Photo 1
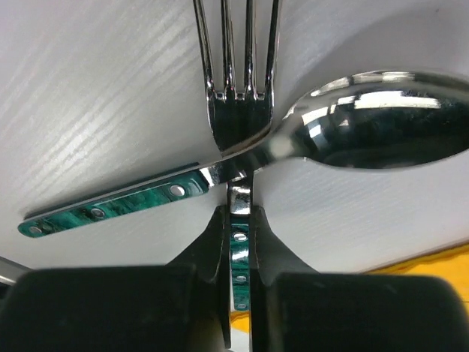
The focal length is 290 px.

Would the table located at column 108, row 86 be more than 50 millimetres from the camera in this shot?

Yes.

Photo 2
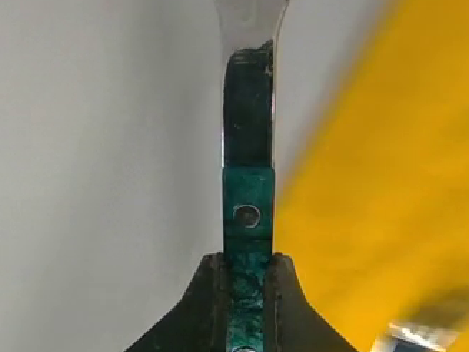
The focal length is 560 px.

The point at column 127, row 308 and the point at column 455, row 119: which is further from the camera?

The point at column 127, row 308.

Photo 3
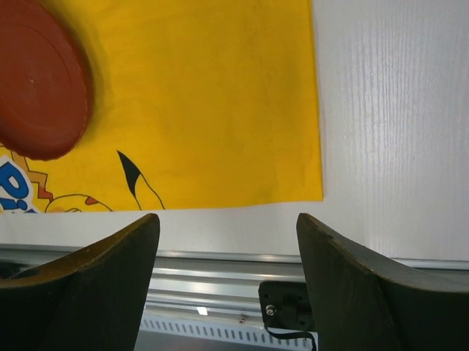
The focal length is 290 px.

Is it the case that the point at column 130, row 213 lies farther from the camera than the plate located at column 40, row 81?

Yes.

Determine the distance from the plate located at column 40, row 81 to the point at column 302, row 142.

283 millimetres.

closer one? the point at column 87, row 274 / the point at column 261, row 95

The point at column 87, row 274.

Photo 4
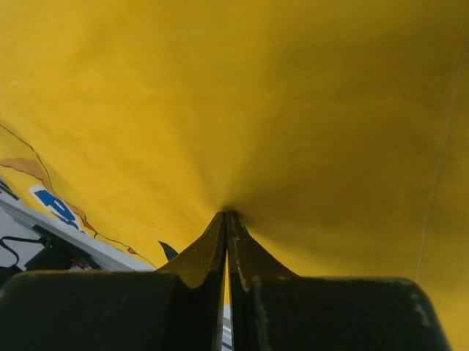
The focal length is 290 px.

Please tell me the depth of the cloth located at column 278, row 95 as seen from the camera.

88 millimetres.

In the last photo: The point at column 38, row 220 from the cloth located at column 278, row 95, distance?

533 millimetres.

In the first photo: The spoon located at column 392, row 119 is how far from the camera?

88 millimetres.

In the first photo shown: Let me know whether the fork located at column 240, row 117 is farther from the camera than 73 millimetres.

Yes.

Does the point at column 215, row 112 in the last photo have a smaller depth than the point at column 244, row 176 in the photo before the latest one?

Yes.

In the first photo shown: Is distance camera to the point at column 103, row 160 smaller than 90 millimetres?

No.

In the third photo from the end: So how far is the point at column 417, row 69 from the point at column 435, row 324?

110 millimetres.

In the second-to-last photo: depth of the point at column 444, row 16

204 millimetres.

